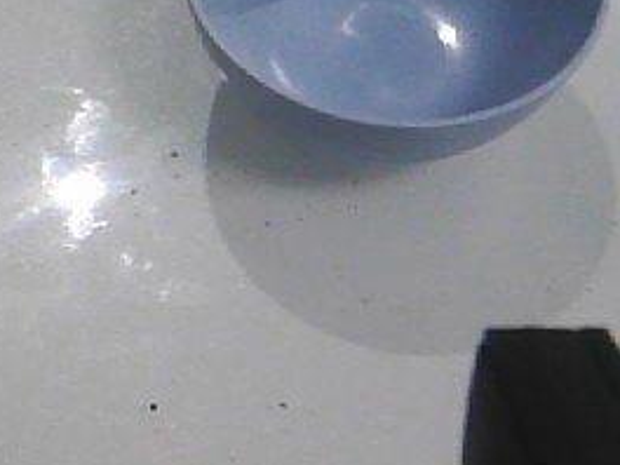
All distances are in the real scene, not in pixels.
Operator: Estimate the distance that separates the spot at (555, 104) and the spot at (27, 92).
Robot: 185 millimeters
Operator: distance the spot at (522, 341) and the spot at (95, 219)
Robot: 277 millimeters
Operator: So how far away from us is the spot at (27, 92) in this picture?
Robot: 393 millimeters
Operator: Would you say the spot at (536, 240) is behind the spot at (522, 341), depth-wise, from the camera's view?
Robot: yes
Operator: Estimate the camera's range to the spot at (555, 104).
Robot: 410 millimeters
